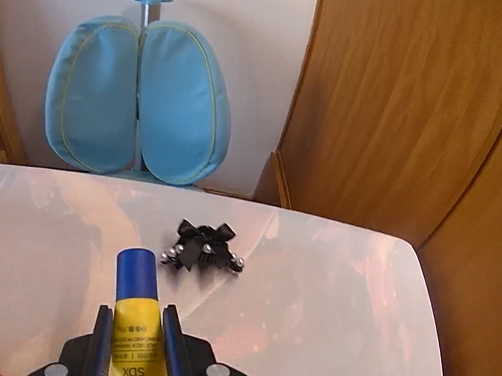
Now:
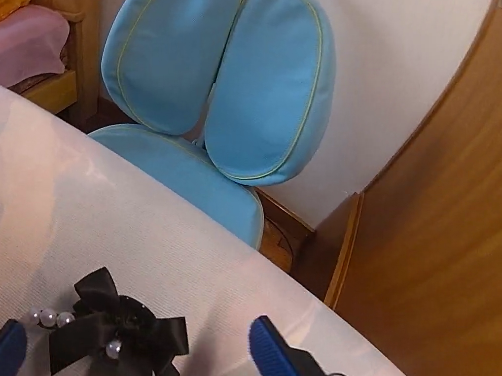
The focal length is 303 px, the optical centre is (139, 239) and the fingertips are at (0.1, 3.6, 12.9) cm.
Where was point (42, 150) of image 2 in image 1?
[96, 191]
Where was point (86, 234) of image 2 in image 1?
[154, 221]
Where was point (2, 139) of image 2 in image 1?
[65, 195]
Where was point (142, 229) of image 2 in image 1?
[178, 209]
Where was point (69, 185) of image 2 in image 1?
[127, 203]
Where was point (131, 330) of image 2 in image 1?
[207, 240]
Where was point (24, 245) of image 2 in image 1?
[125, 240]
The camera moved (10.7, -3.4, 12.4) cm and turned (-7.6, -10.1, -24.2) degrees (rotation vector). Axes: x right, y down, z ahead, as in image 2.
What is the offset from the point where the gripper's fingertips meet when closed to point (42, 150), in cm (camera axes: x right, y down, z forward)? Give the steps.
Match in image 1: (96, 191)
Lens distortion: small
With the camera's turn undone = (96, 191) rotated by (7.6, 10.1, 24.2) degrees = (180, 147)
Disparity in x = 180 - 42 = 138 px
Pixels from centre = 180 - 139 = 41 px
Depth = (focal length * move right - pixels from centre * move ahead) / disparity = (303 * 10.7 - 41 * 12.4) / 138 = (3242.1 - 508.4) / 138 = 2733.7 / 138 = 19.8 cm
Right of the camera ~ -6.8 cm
Down from the camera ~ -6.2 cm
Offset = (right, down, depth) - fingertips = (-6.8, -6.2, 19.8) - (0.1, 3.6, 12.9) = (-6.9, -9.8, 6.9) cm
Between the fingers? no
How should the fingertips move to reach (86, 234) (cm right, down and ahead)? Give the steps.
Match in image 1: (154, 221)
Lens distortion: small
With the camera's turn undone = (154, 221) rotated by (7.6, 10.1, 24.2) degrees = (223, 200)
Disparity in x = 223 - 86 = 137 px
Pixels from centre = 223 - 139 = 84 px
Depth = (focal length * move right - pixels from centre * move ahead) / disparity = (303 * 10.7 - 84 * 12.4) / 137 = (3242.1 - 1041.6) / 137 = 2200.5 / 137 = 16.1 cm
Right of the camera = (x - centre x) * depth / focal length = (86 - 139) * 16.1 / 303 = -2.8 cm
Down from the camera = (y - centre y) * depth / focal length = (234 - 239) * 16.1 / 303 = -0.3 cm
Offset = (right, down, depth) - fingertips = (-2.8, -0.3, 16.1) - (0.1, 3.6, 12.9) = (-2.9, -3.9, 3.2) cm
Between the fingers? no
